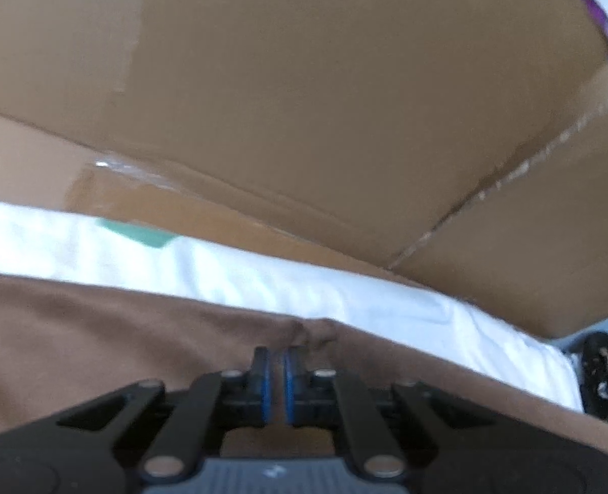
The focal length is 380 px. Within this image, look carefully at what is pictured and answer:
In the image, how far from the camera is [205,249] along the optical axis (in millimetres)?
176

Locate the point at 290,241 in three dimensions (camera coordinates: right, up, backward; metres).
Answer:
(-0.008, 0.003, -0.220)

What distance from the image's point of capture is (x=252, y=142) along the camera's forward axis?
0.603 feet

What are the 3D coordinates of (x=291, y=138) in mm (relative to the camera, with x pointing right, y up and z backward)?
(-6, 54, -182)

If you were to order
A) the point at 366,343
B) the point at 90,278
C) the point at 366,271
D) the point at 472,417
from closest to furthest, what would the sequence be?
the point at 472,417 < the point at 90,278 < the point at 366,343 < the point at 366,271

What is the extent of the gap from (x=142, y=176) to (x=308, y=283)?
10.7 centimetres

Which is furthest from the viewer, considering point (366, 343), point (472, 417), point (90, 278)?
point (366, 343)

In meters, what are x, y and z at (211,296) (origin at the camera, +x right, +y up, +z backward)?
(-0.040, -0.022, -0.160)

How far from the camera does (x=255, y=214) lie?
0.708ft

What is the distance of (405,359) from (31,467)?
162 millimetres

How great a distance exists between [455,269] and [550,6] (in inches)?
6.63

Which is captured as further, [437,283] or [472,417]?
[437,283]

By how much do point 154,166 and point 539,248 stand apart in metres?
0.237

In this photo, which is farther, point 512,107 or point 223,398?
point 512,107

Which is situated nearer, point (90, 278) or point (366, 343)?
point (90, 278)

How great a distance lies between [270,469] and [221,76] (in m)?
0.159

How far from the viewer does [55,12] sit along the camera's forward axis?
113mm

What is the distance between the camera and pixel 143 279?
149 mm

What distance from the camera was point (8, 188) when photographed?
0.477 feet

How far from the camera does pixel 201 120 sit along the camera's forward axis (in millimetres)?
174

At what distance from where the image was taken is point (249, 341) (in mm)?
154

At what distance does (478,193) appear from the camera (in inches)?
7.42

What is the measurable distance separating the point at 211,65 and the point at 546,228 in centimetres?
20.4
